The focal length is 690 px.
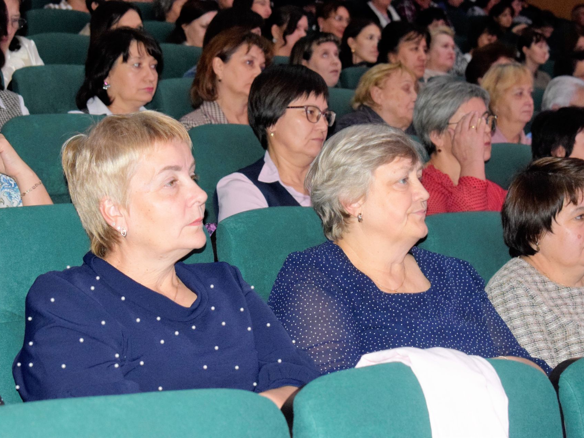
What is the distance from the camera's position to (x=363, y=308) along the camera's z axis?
1682 mm

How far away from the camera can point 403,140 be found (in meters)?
1.86

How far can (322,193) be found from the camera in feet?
6.17

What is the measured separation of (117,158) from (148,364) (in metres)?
0.43

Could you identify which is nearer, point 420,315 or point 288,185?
point 420,315

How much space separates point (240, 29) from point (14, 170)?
1697 mm

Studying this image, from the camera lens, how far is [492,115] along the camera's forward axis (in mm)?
2947

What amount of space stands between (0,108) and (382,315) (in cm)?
183

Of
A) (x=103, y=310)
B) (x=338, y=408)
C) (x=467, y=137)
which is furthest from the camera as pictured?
(x=467, y=137)

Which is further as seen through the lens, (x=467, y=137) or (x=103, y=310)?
(x=467, y=137)

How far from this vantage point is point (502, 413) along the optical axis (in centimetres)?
116

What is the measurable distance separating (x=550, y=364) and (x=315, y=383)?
3.69 feet

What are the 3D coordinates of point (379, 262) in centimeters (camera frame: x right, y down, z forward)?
(23, 12, 182)

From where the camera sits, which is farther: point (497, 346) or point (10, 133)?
point (10, 133)

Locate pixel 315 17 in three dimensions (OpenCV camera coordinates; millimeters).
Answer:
(198, -1661, 5714)

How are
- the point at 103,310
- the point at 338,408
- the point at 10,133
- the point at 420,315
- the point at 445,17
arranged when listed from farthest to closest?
the point at 445,17 → the point at 10,133 → the point at 420,315 → the point at 103,310 → the point at 338,408

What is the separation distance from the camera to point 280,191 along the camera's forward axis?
7.89ft

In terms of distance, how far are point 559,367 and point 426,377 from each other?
1.53 feet

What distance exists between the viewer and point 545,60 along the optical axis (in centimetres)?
574

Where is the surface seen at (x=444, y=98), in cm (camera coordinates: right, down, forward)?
(64, -51, 291)

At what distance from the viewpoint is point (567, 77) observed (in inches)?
175

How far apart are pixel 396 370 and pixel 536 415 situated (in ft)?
0.94

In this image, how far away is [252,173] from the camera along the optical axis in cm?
239
